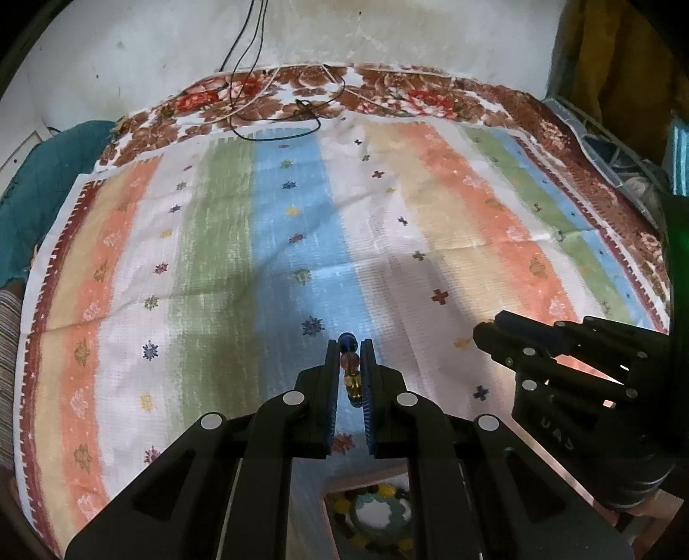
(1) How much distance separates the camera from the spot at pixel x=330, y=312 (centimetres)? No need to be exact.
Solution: Approx. 27 centimetres.
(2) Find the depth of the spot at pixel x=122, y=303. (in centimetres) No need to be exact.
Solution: Approx. 24 centimetres.
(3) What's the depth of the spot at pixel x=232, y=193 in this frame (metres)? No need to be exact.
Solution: Approx. 0.36 metres.
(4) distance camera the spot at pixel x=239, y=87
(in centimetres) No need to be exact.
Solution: Approx. 57 centimetres.
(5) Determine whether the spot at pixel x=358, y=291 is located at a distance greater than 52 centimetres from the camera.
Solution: No.
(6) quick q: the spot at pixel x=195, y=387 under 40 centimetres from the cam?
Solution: Yes.
